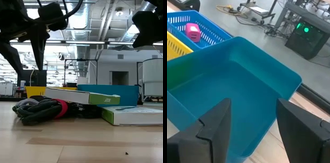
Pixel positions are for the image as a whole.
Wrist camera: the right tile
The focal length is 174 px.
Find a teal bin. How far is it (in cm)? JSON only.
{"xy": [227, 85], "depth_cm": 38.4}
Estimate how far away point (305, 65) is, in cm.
257.6
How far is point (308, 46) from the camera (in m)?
2.687
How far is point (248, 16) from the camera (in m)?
3.200
